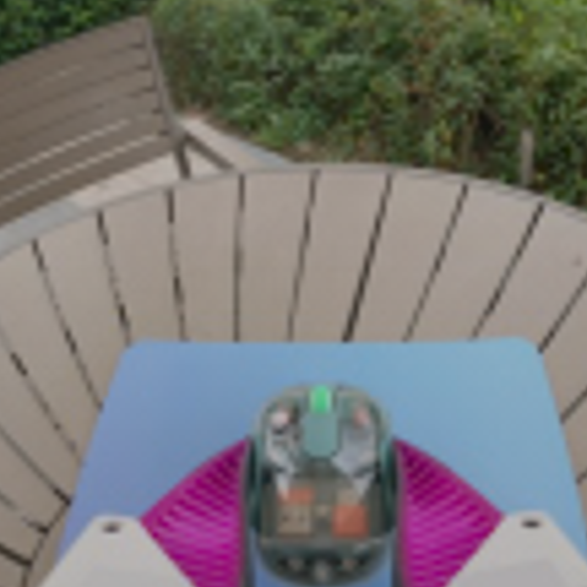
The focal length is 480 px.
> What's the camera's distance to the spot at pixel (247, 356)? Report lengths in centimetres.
Depth: 28 cm.
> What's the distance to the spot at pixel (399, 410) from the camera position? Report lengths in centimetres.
It's about 24 cm away.
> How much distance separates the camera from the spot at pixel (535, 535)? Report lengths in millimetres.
The camera is 86 mm from the spot at pixel (535, 535).
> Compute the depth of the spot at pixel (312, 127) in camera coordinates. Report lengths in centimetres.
Roughly 202 cm from the viewpoint.
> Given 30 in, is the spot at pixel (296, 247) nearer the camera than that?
yes
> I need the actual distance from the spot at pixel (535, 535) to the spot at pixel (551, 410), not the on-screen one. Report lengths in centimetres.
About 16 cm, straight-line.
